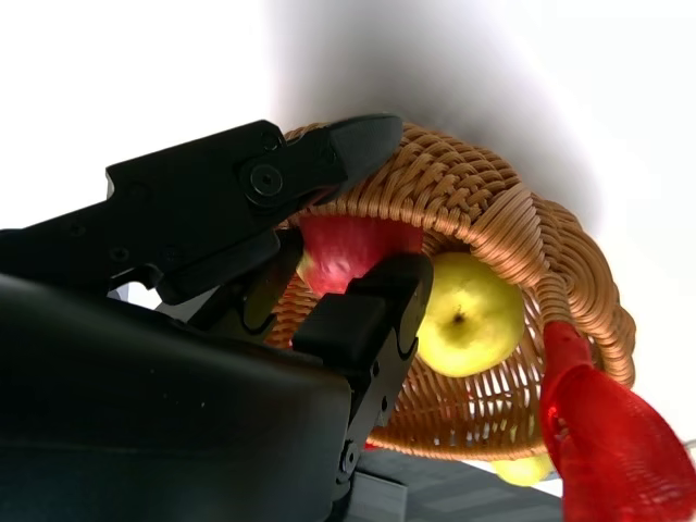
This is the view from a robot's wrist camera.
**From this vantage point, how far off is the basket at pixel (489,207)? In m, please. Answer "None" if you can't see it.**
0.133 meters

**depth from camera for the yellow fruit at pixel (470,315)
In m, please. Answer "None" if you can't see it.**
0.170 meters

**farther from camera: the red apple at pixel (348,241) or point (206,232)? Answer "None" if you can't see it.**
the red apple at pixel (348,241)

